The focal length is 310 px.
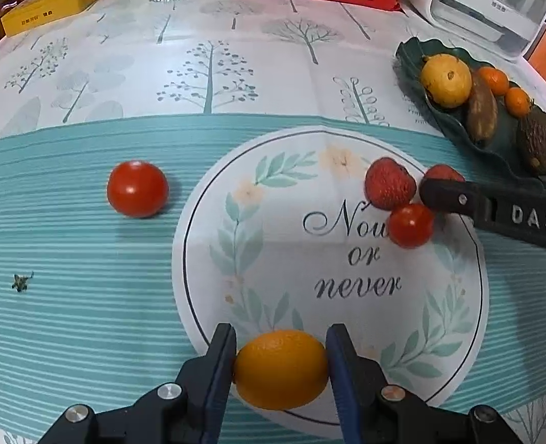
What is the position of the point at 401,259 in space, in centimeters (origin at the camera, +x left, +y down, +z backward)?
(-7.9, 2.2, -17.9)

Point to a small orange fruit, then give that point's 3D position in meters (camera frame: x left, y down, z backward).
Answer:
[281, 369], at (-0.003, 0.049, -0.097)

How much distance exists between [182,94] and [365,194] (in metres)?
0.166

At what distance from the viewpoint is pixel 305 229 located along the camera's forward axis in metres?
0.183

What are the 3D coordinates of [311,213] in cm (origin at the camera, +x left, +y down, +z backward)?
(-2.3, -0.5, -18.9)

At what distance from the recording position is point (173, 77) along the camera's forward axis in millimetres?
253

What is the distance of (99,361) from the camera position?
0.131 meters

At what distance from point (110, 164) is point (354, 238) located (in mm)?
170

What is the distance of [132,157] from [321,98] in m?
0.159

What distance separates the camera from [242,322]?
5.97 inches

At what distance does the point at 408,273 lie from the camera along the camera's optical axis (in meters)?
0.175

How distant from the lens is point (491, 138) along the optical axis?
0.223 meters

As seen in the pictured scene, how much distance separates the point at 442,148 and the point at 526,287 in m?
0.137

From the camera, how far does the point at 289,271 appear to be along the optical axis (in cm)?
16.8

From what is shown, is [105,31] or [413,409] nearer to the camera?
[413,409]

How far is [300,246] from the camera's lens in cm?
17.7

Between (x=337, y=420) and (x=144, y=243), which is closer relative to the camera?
(x=337, y=420)

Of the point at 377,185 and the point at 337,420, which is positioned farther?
the point at 377,185
